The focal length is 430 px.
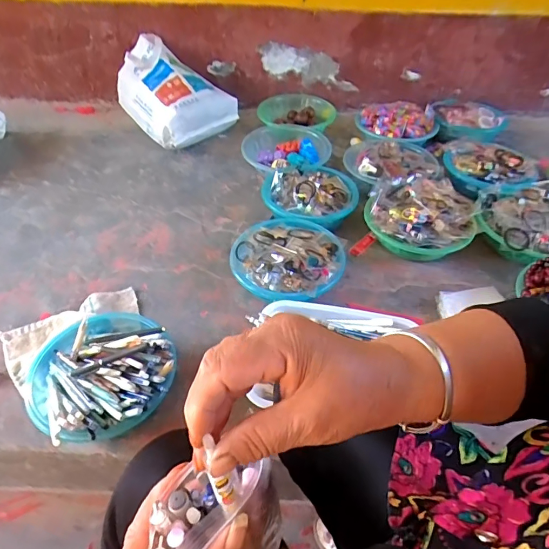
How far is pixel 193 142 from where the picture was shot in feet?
4.415

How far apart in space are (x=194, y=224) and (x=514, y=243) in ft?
2.394

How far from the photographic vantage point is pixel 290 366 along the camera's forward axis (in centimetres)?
20.9

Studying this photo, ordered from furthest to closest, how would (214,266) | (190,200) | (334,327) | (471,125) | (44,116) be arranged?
(44,116), (471,125), (190,200), (214,266), (334,327)

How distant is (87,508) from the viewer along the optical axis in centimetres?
77.5

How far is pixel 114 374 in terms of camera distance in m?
0.674

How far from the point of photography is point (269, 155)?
1.229 meters

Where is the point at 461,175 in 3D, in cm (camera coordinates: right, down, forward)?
(48.5, -25.6, 110.9)

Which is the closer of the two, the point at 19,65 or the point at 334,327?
the point at 334,327

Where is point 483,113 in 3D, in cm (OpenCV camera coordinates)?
(66.7, -51.5, 136.3)

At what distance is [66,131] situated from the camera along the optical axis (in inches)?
55.47

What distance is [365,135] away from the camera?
126.5 centimetres

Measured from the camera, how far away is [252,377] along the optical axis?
0.207m

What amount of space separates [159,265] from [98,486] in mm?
448

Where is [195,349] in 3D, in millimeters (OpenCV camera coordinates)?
(-145, 139, 785)

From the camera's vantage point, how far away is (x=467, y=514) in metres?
0.255

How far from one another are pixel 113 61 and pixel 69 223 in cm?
75.0

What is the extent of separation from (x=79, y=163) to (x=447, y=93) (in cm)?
121.7

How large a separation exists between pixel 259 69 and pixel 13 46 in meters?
0.842

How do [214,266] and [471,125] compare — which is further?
[471,125]

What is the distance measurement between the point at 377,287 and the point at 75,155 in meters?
0.987

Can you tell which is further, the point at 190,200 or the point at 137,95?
the point at 137,95

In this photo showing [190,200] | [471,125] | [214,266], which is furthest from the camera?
[471,125]
